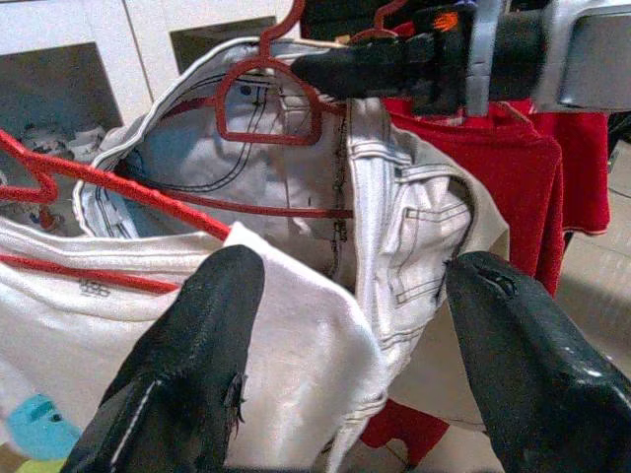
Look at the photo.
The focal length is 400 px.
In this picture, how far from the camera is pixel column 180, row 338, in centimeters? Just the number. 6.5
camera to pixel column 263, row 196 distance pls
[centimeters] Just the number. 34.2
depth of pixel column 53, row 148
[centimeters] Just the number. 72.8
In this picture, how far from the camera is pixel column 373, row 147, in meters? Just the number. 0.267
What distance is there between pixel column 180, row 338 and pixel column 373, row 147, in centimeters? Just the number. 22.4
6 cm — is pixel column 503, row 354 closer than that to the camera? no
